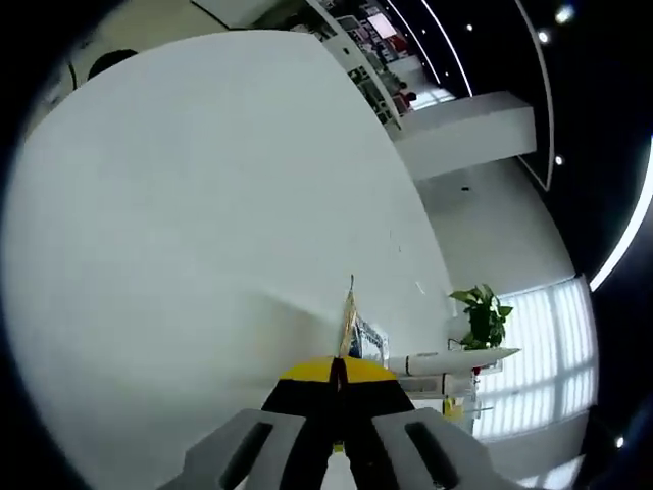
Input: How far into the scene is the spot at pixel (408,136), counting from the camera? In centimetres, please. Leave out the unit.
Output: 212.1
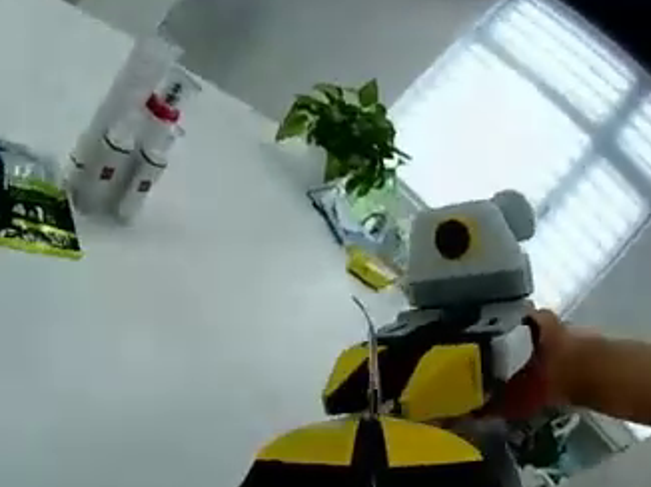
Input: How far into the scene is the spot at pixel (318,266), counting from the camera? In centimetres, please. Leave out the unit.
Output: 82.7
